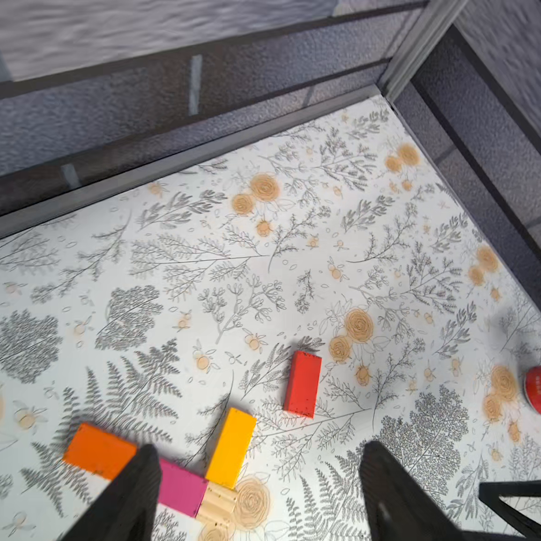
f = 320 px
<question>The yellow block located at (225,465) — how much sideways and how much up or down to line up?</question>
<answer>1.1 inches to the left, 7.3 inches down</answer>
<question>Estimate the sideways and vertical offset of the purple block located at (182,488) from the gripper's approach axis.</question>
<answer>2.6 inches to the left, 7.4 inches down</answer>
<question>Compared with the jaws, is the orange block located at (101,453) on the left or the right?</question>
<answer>left</answer>
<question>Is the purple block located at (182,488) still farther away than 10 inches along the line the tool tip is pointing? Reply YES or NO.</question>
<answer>NO</answer>
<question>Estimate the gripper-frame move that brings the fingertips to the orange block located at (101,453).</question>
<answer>5.2 inches to the left, 6.1 inches down, 4.4 inches forward</answer>
